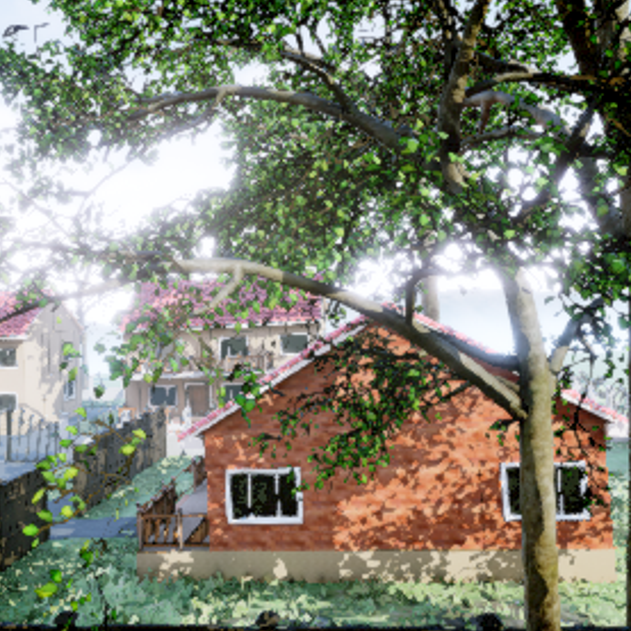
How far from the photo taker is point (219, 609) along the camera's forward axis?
17535 mm

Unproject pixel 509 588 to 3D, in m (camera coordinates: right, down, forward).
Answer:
(4.47, 6.40, 18.19)

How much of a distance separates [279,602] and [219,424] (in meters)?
4.53

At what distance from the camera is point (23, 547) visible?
21984 millimetres

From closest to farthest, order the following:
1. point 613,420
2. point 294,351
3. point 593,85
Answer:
point 593,85
point 613,420
point 294,351

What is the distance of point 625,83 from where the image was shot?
8.36m

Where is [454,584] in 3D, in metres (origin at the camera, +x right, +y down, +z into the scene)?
(3.32, 6.58, 18.89)

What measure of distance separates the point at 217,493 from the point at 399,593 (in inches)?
202

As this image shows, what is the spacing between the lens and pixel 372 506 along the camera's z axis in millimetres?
19145

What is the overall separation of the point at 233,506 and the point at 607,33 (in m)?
13.9

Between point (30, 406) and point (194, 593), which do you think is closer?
point (194, 593)

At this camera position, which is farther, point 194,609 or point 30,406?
point 30,406

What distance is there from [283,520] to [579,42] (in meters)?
13.3

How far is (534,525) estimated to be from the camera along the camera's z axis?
8.91 metres

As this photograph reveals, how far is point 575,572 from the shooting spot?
742 inches

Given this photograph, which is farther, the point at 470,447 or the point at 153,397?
the point at 153,397

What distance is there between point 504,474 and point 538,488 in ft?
34.0

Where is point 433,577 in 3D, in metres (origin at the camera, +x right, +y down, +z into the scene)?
(2.85, 6.49, 19.05)

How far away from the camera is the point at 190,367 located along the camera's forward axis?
148 feet

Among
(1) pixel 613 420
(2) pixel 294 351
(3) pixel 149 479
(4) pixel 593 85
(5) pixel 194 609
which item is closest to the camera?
(4) pixel 593 85

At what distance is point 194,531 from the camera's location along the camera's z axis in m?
19.5

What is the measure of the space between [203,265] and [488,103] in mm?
12480

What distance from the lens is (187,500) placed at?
81.7 ft
